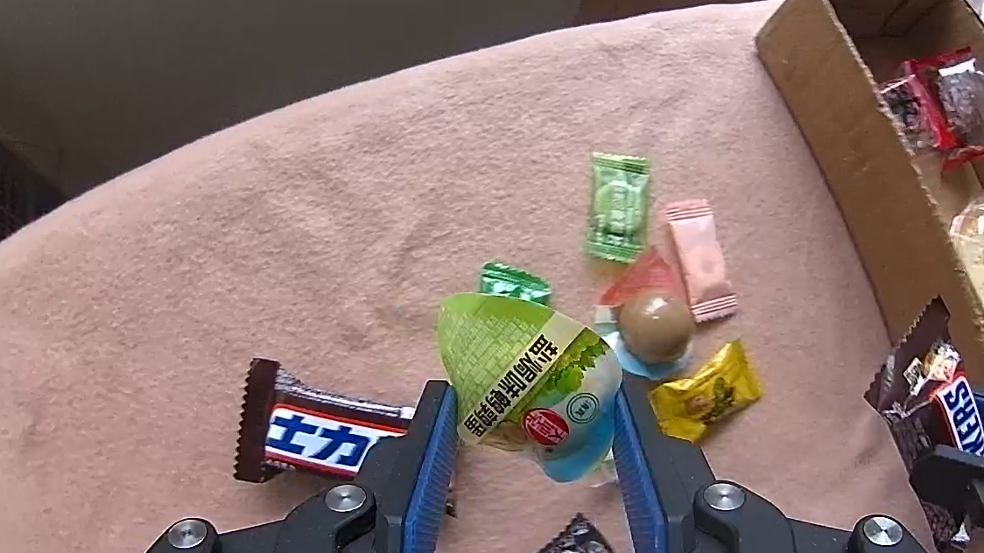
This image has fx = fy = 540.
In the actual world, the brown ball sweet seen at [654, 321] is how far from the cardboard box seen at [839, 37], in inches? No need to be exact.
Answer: 6 in
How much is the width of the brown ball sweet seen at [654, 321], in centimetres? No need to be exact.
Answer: 3 cm
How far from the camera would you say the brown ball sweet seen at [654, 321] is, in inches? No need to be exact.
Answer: 7 in
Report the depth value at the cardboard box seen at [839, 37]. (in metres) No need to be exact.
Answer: 0.19 m
